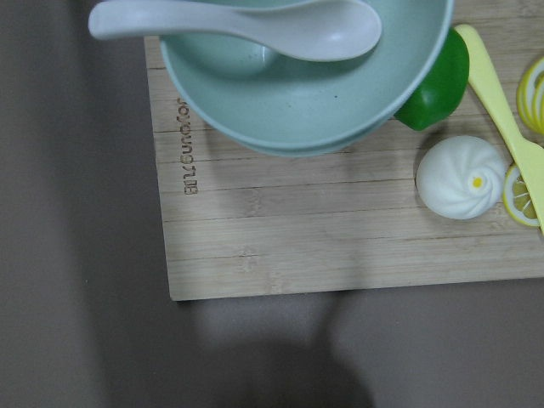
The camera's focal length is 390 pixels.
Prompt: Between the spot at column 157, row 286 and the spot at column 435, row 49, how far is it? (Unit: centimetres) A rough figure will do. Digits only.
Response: 26

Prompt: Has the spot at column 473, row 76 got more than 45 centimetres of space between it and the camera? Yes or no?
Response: no

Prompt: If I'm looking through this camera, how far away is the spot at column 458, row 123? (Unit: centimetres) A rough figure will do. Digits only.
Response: 29

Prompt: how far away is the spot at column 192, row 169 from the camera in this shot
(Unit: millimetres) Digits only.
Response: 293

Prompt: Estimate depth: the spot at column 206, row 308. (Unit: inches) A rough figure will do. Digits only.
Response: 13

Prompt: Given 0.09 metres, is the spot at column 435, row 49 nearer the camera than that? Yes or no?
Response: no

